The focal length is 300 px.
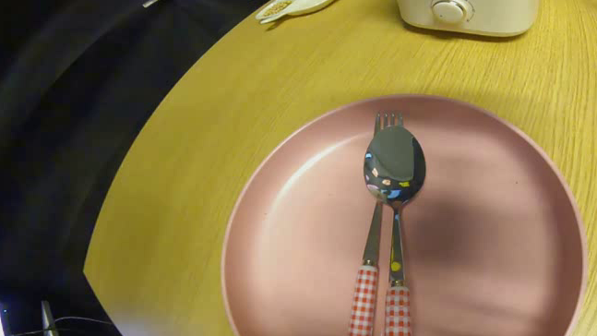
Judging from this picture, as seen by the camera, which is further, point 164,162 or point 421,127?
point 164,162

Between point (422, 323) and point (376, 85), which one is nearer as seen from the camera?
point (422, 323)

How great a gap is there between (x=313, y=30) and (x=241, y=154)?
0.22 m

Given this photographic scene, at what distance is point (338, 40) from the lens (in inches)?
12.34

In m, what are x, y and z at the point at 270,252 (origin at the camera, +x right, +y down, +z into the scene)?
(-0.019, 0.059, 0.186)

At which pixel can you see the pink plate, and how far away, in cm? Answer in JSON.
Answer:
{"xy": [506, 266], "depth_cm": 11.4}

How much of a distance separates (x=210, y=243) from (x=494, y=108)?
0.771ft

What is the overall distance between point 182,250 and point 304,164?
137 mm

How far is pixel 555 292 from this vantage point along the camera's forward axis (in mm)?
90

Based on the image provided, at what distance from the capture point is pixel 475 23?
0.673ft

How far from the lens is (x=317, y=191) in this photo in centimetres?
19.3

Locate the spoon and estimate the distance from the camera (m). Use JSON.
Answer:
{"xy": [395, 266], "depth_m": 0.140}

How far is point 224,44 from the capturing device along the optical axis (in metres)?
0.49

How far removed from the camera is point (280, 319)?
0.16 meters

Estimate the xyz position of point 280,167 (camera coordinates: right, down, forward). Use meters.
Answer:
(-0.012, -0.001, 0.202)

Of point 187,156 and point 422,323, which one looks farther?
point 187,156

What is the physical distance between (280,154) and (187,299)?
5.78 inches

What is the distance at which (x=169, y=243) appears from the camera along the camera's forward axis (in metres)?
0.26

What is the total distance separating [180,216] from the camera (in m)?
0.27
